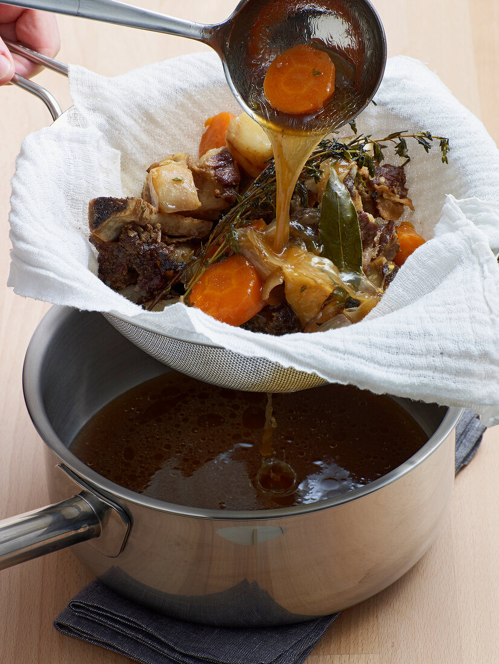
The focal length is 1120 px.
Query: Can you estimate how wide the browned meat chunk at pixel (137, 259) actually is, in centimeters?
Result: Close to 4.2 centimeters.
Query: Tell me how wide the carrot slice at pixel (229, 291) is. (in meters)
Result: Somewhere near 0.035 meters.
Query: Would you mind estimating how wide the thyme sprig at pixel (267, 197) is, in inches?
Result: The thyme sprig at pixel (267, 197): about 1.1 inches.
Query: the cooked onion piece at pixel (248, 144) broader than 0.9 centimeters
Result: yes
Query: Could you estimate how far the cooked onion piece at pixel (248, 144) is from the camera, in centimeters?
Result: I'd estimate 56.8 centimeters.
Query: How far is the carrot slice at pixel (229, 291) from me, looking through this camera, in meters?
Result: The depth is 0.524 meters.
